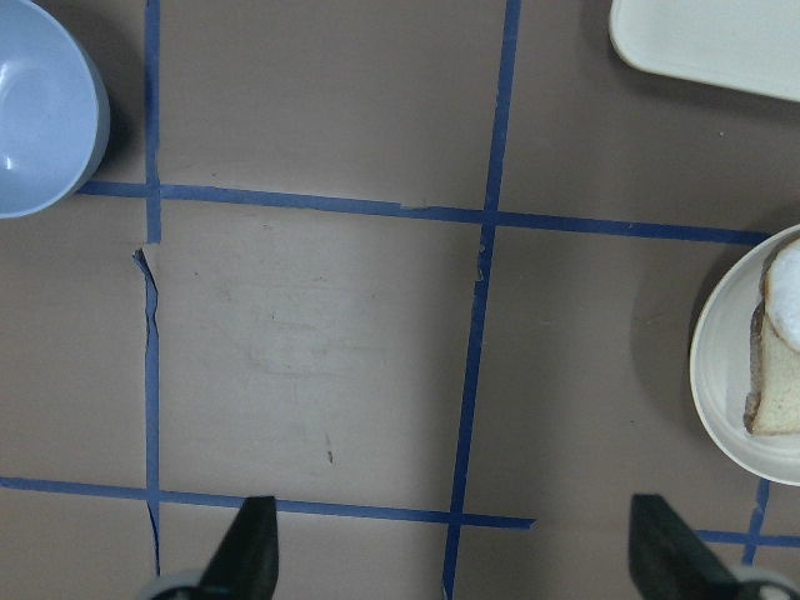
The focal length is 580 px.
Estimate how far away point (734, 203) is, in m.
0.413
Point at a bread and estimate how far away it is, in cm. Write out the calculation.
Location: (773, 400)
Endpoints: (771, 255), (771, 434)
Span in pixels = 434 - 255 = 179 px
Physical span ≈ 13.3 cm
Depth = focal length · physical span / span in pixels = 580 · 13.3 / 179 = 43.1 cm
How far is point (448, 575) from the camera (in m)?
0.471
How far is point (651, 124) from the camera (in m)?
0.402
